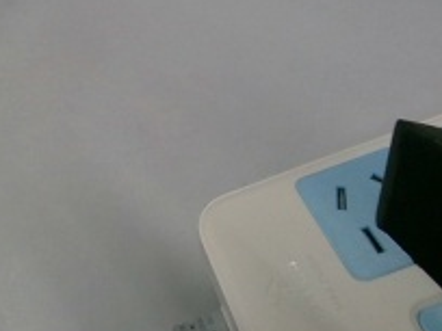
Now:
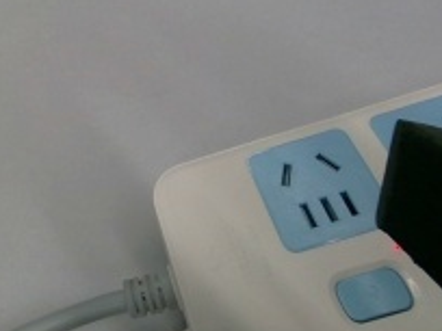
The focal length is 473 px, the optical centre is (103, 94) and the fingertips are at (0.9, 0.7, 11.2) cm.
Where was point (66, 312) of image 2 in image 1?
out of view
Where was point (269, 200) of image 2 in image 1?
[326, 225]
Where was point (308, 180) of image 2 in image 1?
[366, 203]
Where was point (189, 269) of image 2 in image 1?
[246, 305]
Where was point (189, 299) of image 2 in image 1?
out of view
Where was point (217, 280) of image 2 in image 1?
[280, 315]
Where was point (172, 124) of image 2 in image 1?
[205, 161]
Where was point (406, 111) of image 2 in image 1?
out of view
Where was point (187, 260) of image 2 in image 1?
[243, 296]
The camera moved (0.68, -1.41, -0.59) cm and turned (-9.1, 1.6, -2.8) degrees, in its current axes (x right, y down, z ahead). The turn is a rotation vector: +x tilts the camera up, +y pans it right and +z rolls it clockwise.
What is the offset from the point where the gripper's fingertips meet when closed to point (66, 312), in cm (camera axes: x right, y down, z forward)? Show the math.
Same point in image 1: out of view, so can't triangulate
Depth ~ 16.9 cm
Right of the camera = (x - centre x) * depth / focal length = (66 - 103) * 16.9 / 473 = -1.3 cm
Down from the camera = (y - centre y) * depth / focal length = (312 - 94) * 16.9 / 473 = 7.8 cm
From the fingertips = (right, down, depth) - fingertips = (-1.3, 7.8, 16.9) - (0.9, 0.7, 11.2) = (-2.2, 7.1, 5.7) cm
Between the fingers? no
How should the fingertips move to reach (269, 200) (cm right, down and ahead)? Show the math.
Same point in image 1: (326, 225)
Lens distortion: small
With the camera's turn undone = (326, 225) rotated by (9.1, -1.6, 2.8) degrees = (299, 156)
Parallax in y = 156 - 200 = -44 px
Pixels from centre = 156 - 94 = 62 px
Depth = (focal length * move down - pixels from centre * move ahead) / parallax = (473 * (-1.41) - 62 * (-0.59)) / (-44) = (-666.93 - (-36.58)) / (-44) = -630.35 / (-44) = 14.3 cm
Right of the camera = (x - centre x) * depth / focal length = (269 - 103) * 14.3 / 473 = 5.0 cm
Down from the camera = (y - centre y) * depth / focal length = (200 - 94) * 14.3 / 473 = 3.2 cm
From the fingertips = (right, down, depth) - fingertips = (5.0, 3.2, 14.3) - (0.9, 0.7, 11.2) = (4.1, 2.5, 3.1) cm
Between the fingers? no
